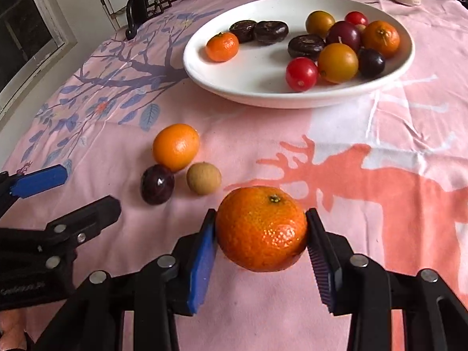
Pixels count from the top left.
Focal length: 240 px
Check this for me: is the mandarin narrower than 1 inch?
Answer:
No.
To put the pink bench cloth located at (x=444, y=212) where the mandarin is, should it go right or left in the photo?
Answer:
Left.
